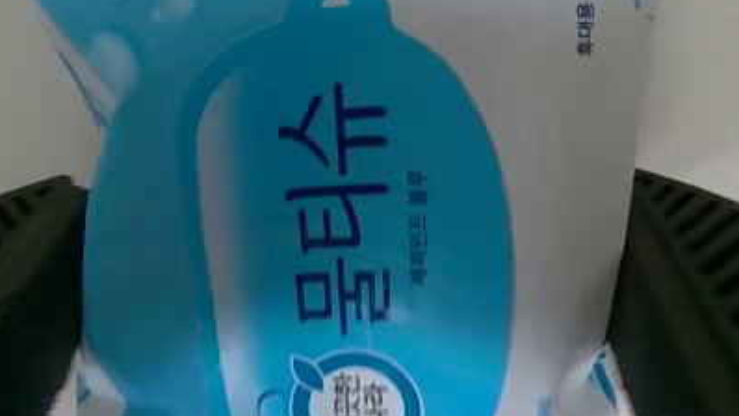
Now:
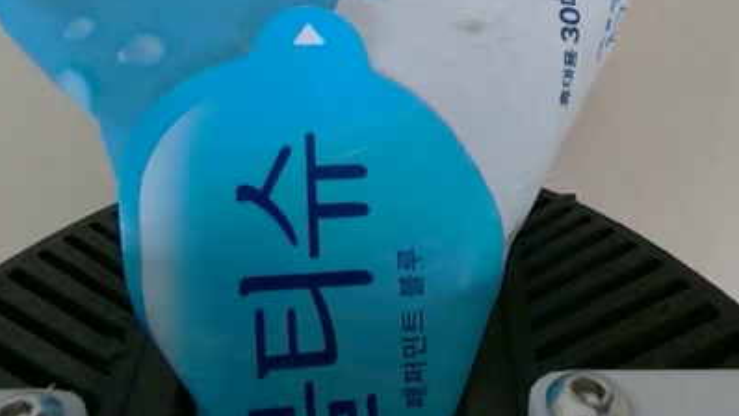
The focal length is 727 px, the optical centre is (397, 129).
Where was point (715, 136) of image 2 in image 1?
out of view
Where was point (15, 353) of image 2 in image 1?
on the gripper
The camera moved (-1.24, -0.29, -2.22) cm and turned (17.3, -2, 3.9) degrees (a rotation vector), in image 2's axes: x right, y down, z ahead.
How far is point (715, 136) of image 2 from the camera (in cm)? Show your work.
Same point in image 1: out of view, so can't triangulate
Estimated depth ~ 15.5 cm
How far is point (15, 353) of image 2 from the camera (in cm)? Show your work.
Same point in image 1: it moves with the camera, so can't triangulate
Estimated depth ~ 8.1 cm
